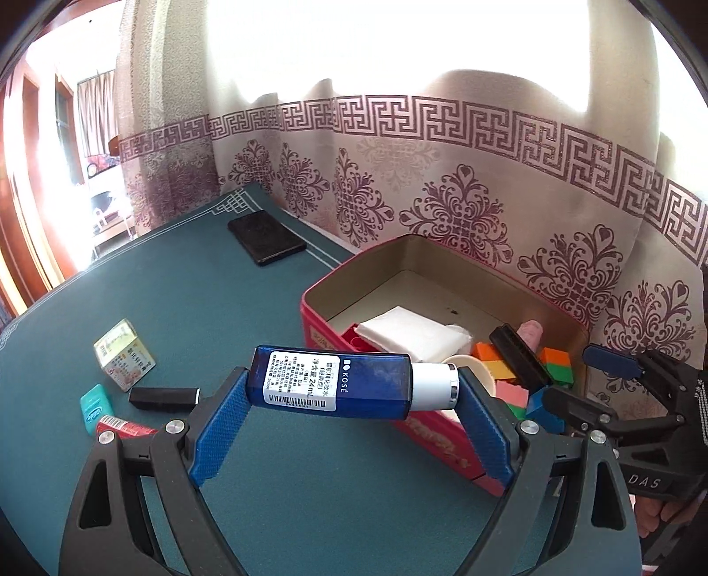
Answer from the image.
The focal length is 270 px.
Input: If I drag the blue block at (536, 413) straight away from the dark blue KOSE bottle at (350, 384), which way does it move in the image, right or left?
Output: right
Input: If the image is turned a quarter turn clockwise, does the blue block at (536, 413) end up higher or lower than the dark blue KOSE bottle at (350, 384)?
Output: lower
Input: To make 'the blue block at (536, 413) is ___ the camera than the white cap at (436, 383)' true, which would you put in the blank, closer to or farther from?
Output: farther from
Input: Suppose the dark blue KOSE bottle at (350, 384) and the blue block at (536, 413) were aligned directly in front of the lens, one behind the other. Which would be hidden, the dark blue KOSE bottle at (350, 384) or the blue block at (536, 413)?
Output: the blue block
